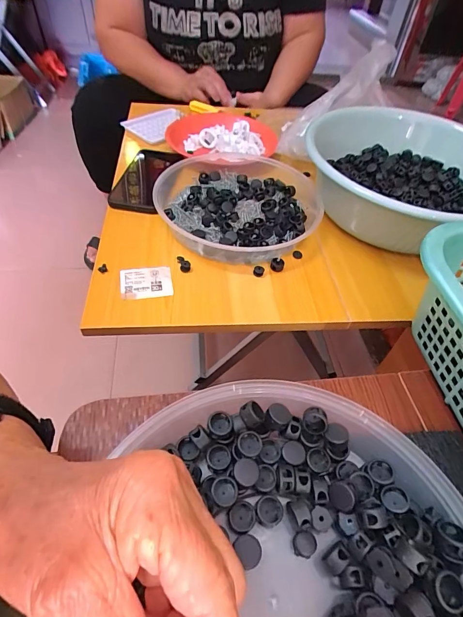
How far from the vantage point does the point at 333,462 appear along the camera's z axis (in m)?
0.245

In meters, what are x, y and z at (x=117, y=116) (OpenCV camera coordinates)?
(-0.216, -0.364, 0.665)

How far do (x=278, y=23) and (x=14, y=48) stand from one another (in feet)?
4.633

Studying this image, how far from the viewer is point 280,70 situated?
2.864ft

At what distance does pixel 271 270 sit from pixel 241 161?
9.10 inches

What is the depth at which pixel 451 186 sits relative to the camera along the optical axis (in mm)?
537

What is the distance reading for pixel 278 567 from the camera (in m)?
0.211

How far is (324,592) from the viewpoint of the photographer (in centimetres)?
21.1

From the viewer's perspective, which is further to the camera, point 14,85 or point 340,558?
point 14,85

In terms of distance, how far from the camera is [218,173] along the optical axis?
545 mm

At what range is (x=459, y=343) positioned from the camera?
0.269 metres

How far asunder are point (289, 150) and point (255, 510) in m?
0.559

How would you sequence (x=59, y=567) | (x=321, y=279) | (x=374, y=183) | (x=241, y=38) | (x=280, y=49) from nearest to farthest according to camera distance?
1. (x=59, y=567)
2. (x=321, y=279)
3. (x=374, y=183)
4. (x=241, y=38)
5. (x=280, y=49)

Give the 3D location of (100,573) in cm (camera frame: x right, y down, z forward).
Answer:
(-4.3, 8.6, 11.4)

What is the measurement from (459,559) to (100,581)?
7.56 inches

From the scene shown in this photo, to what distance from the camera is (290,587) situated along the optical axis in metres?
0.207

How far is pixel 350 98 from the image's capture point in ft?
1.931

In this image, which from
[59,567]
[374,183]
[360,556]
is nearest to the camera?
[59,567]

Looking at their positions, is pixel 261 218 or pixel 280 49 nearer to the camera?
pixel 261 218

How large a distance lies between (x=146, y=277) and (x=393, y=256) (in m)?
0.339

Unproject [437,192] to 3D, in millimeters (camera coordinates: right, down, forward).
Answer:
(307, -173, 521)

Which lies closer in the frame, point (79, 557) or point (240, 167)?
point (79, 557)
